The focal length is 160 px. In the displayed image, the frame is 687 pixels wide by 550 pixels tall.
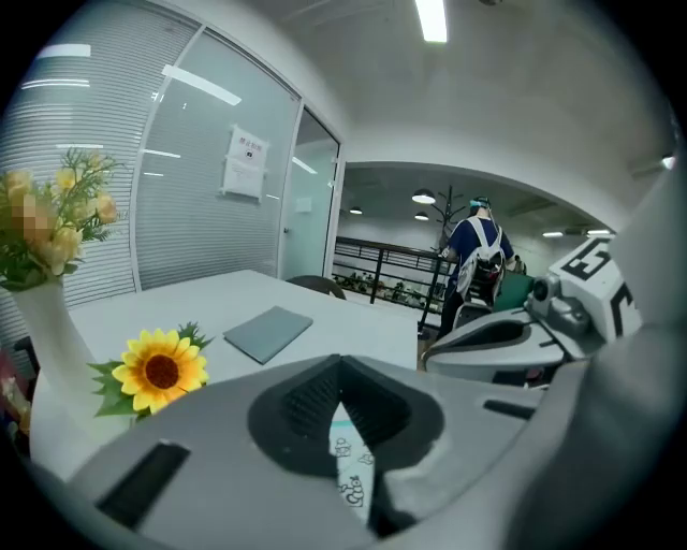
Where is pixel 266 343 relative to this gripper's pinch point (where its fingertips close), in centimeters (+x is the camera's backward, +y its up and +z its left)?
(-24.2, -10.9, 18.8)

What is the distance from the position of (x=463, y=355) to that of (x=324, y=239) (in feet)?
7.339

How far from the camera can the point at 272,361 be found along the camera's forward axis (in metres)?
0.317

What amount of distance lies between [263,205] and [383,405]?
1.415 metres

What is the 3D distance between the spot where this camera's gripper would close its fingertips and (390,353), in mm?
344

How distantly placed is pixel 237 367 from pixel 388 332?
424 mm

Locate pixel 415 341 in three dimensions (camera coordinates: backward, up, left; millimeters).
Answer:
(-458, -204, -230)

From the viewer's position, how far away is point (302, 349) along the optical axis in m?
0.372

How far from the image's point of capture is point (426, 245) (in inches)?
139.56

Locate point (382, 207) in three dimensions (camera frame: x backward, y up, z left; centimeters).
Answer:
(-376.4, 167.5, -100.9)

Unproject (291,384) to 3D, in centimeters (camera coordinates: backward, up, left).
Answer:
(-6.1, -4.7, 2.2)

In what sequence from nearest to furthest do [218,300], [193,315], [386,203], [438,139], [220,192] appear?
[193,315] → [218,300] → [220,192] → [438,139] → [386,203]

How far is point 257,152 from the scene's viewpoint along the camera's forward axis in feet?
3.074

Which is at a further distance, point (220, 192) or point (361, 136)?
point (361, 136)

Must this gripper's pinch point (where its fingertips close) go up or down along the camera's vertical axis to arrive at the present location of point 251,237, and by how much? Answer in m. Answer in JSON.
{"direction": "up", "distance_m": 0.345}

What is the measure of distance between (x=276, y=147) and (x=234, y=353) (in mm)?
1467

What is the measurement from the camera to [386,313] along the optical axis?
633mm

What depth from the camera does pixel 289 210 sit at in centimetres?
195.6

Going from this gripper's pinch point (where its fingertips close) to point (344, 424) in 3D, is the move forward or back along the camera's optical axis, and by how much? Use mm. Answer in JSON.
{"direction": "forward", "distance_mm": 85}

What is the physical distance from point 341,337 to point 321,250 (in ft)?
6.318

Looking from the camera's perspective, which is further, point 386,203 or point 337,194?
point 386,203

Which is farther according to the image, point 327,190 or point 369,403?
point 327,190

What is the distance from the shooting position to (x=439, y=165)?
1610 millimetres

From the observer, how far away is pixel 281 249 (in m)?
1.476

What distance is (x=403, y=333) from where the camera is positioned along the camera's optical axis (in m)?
0.495

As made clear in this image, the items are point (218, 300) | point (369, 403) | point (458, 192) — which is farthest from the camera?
point (458, 192)

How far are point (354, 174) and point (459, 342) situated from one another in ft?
12.603
